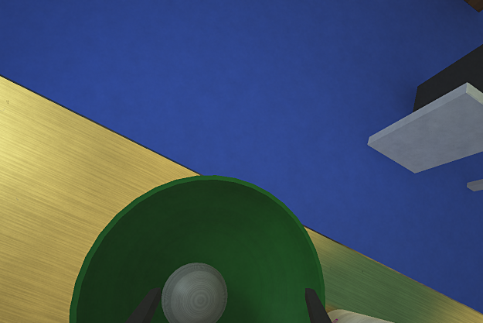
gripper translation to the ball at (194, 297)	24 millimeters to the left, 24 millimeters down, 24 millimeters forward
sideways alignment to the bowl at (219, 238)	17 millimeters to the left
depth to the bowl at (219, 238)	205 millimeters
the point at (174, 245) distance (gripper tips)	85 millimeters
